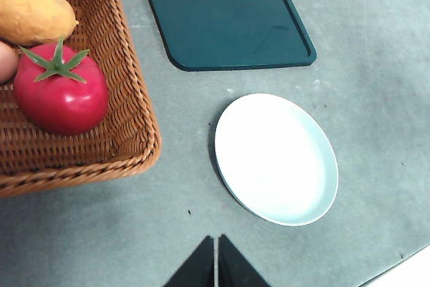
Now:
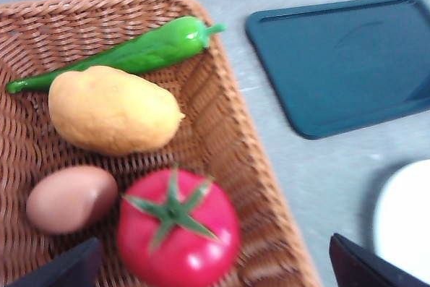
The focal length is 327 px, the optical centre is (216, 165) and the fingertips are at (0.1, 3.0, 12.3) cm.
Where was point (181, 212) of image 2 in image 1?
[63, 67]
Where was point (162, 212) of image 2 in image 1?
[48, 65]
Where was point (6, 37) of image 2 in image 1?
out of view
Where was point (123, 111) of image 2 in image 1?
[28, 2]
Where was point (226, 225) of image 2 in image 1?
[97, 84]
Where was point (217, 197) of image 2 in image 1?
[91, 66]
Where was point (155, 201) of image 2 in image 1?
[44, 57]
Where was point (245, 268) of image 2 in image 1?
[116, 135]
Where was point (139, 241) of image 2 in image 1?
[30, 79]
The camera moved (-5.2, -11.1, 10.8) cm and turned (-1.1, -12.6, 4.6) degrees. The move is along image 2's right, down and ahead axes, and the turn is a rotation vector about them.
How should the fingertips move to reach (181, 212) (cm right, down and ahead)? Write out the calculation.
Match in image 1: (63, 67)
Lens distortion: small
With the camera's turn undone = (63, 67) rotated by (1.1, 12.6, -4.6) degrees = (136, 77)
Shift in y = 77 − 212 = -135 px
Pixels from centre = 77 − 165 = -88 px
Depth = (focal length × move down − pixels from centre × move ahead) / shift = (327 × (-11.1) − (-88) × 10.8) / (-135) = (-3629.7 − (-950.4)) / (-135) = -2679.3 / (-135) = 19.8 cm
Right of the camera = (x − centre x) × depth / focal length = (181 − 216) × 19.8 / 327 = -2.1 cm
Down from the camera = (y − centre y) × depth / focal length = (212 − 165) × 19.8 / 327 = 2.8 cm
Offset = (right, down, depth) − fingertips = (-2.1, 2.8, 19.8) − (0.1, 3.0, 12.3) = (-2.2, -0.2, 7.5) cm
Would closing now pinch that exact spot? no
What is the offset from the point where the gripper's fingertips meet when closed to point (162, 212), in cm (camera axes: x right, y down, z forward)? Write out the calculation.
Match in image 1: (48, 65)
Lens distortion: small
With the camera's turn undone = (48, 65) rotated by (1.1, 12.6, -4.6) degrees = (123, 77)
Shift in y = 77 − 212 = -135 px
Pixels from centre = 77 − 165 = -88 px
Depth = (focal length × move down − pixels from centre × move ahead) / shift = (327 × (-11.1) − (-88) × 10.8) / (-135) = (-3629.7 − (-950.4)) / (-135) = -2679.3 / (-135) = 19.8 cm
Right of the camera = (x − centre x) × depth / focal length = (162 − 216) × 19.8 / 327 = -3.3 cm
Down from the camera = (y − centre y) × depth / focal length = (212 − 165) × 19.8 / 327 = 2.8 cm
Offset = (right, down, depth) − fingertips = (-3.3, 2.8, 19.8) − (0.1, 3.0, 12.3) = (-3.4, -0.2, 7.5) cm
Would closing now pinch that exact spot? no
